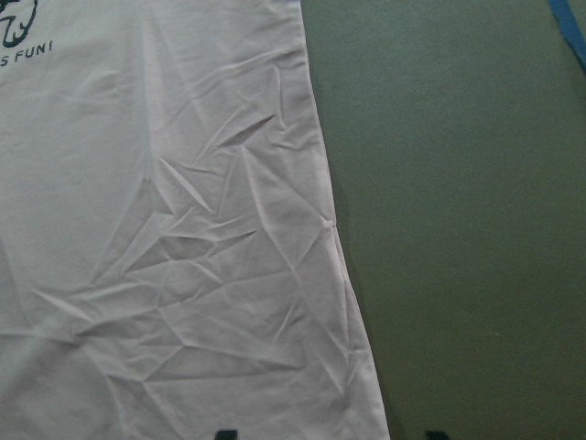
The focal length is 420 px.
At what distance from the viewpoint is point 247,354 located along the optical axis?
23.3 cm

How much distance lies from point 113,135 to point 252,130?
9.7 cm

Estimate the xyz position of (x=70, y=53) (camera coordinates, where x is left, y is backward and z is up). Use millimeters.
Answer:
(164, -309, 121)

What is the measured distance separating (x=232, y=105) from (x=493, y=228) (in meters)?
0.172

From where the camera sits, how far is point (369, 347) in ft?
0.723

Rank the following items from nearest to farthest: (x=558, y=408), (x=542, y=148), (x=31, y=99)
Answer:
1. (x=558, y=408)
2. (x=542, y=148)
3. (x=31, y=99)

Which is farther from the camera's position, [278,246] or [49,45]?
[49,45]

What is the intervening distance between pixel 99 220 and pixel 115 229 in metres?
0.014

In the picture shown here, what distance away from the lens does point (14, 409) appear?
0.253 m

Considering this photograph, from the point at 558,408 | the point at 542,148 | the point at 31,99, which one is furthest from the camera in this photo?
the point at 31,99

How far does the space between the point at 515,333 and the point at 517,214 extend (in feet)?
0.200

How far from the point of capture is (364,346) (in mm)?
221

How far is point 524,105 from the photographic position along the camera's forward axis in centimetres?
23.5

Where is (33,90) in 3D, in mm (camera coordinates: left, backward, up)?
(191, -309, 94)

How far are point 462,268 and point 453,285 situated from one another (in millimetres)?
10

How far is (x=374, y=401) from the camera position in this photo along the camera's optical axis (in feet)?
0.700

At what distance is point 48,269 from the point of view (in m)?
0.271

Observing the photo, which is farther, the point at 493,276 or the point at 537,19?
the point at 537,19

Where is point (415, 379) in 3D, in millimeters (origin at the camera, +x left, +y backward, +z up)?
(-61, -214, -81)

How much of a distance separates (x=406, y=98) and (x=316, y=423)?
0.614 feet

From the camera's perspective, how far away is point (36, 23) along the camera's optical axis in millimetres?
324

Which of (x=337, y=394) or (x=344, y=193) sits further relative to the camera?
(x=344, y=193)

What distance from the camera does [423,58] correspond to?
9.98 inches
